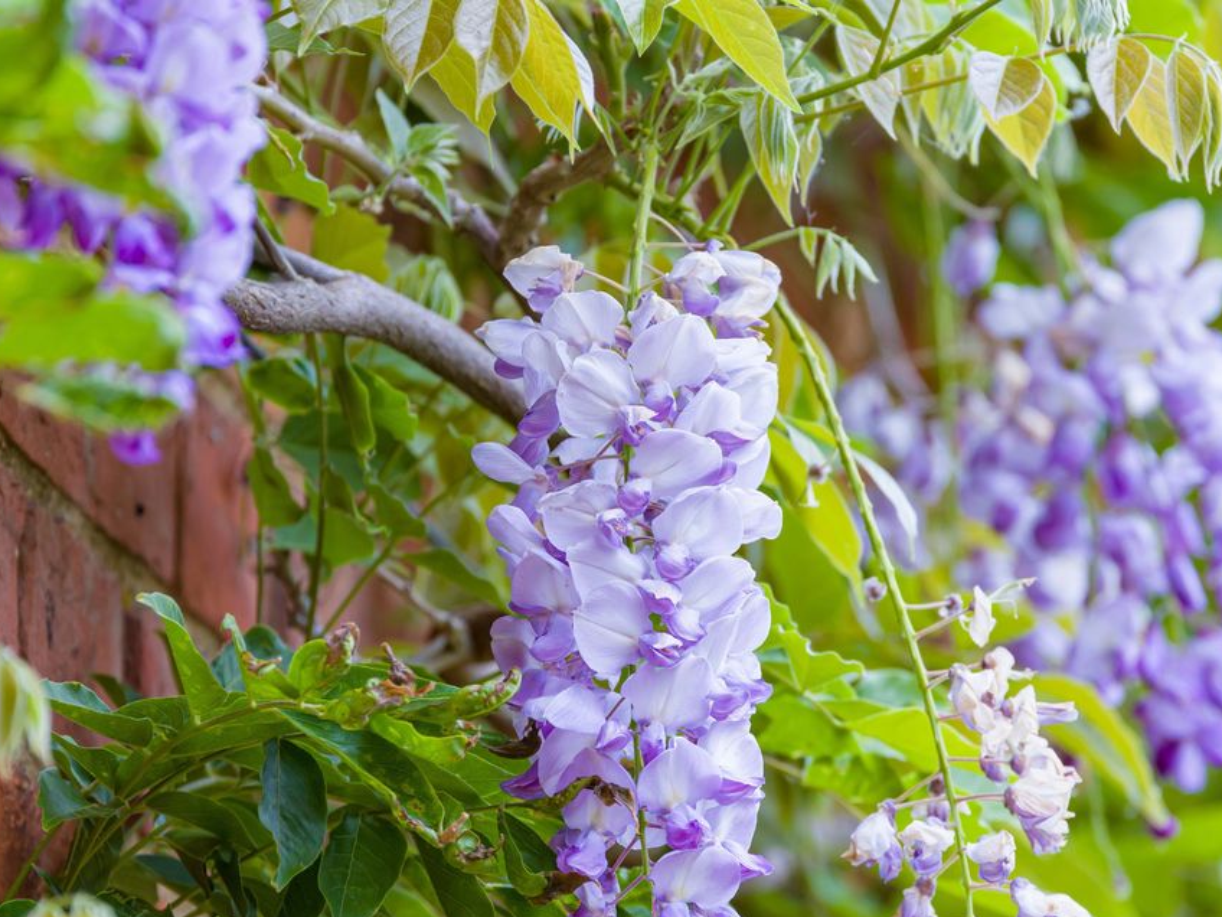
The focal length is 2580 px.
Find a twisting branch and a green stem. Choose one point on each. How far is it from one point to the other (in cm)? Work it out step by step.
Twisting branch: at (375, 323), depth ≈ 82.9 cm
Green stem: at (882, 565), depth ≈ 81.0 cm
Difference across the image ≈ 17.9 cm
Depth difference = 82.9 - 81.0 = 1.9 cm
Total distance = sqrt(difference across the image^2 + depth difference^2) = sqrt(17.9^2 + 1.9^2) = 18.0 cm
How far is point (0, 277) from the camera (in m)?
0.550
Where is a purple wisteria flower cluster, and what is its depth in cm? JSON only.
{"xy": [639, 596], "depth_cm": 69.8}
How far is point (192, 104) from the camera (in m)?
0.599
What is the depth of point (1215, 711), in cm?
116.3
